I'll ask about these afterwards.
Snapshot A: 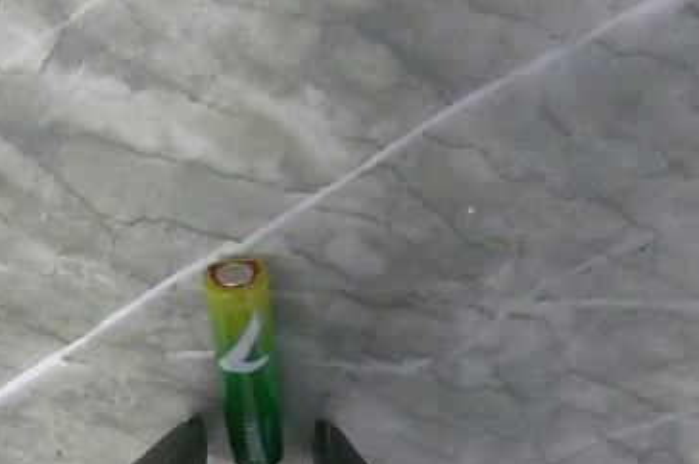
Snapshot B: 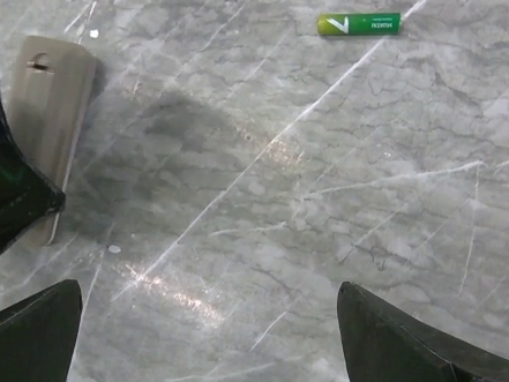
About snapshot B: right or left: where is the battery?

right

